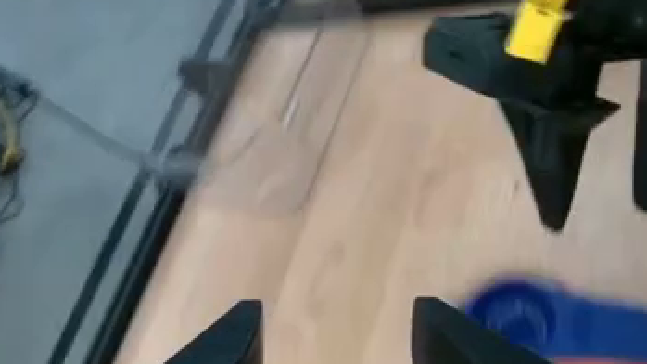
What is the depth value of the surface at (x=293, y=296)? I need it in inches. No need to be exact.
From the lens, the surface at (x=293, y=296) is about 20 in away.
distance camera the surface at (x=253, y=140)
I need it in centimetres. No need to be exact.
The estimated depth of the surface at (x=253, y=140) from the camera is 62 cm.
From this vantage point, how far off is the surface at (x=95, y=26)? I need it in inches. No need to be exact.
Along the camera's viewing axis, the surface at (x=95, y=26) is 110 in out.
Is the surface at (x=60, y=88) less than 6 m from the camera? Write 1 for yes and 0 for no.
1
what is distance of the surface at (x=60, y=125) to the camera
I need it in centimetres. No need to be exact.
From the lens, the surface at (x=60, y=125) is about 248 cm away.
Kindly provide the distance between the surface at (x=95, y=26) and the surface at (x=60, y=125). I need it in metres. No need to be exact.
Going straight from the surface at (x=95, y=26) to the surface at (x=60, y=125) covers 0.57 m.
